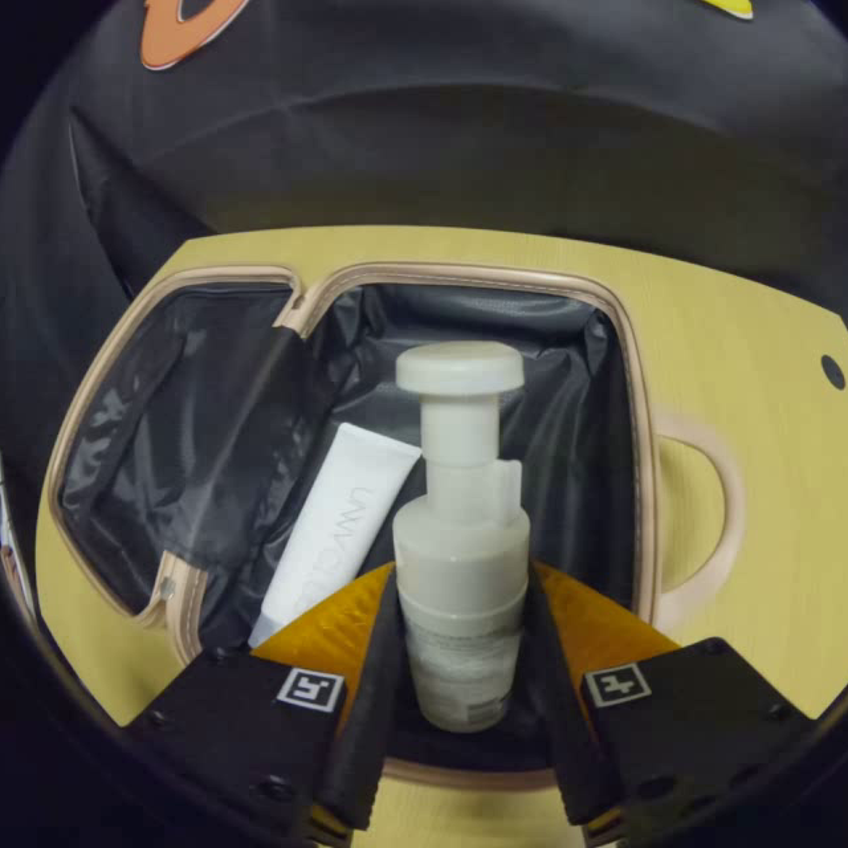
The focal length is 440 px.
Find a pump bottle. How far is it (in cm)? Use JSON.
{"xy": [461, 557], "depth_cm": 9.7}
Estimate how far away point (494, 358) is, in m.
0.09
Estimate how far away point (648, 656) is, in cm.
7.6
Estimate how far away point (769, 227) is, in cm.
44.5
